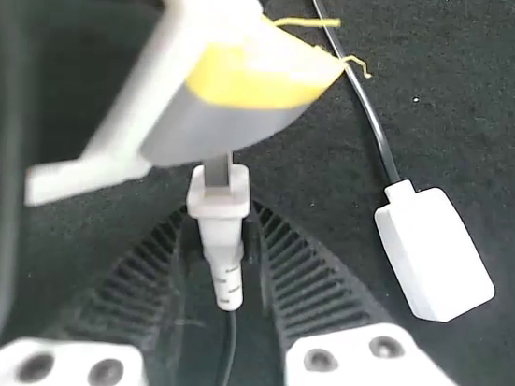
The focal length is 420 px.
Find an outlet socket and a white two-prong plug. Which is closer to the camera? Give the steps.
Outlet socket: pixel (435, 255), depth ≈ 16.8 cm
White two-prong plug: pixel (217, 203), depth ≈ 10.9 cm
Depths: 10.9 < 16.8
Closer to the camera: white two-prong plug
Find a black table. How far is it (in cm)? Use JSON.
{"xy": [484, 49], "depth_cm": 22.2}
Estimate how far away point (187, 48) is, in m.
0.06
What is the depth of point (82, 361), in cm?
7.2
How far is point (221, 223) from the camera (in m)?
0.11
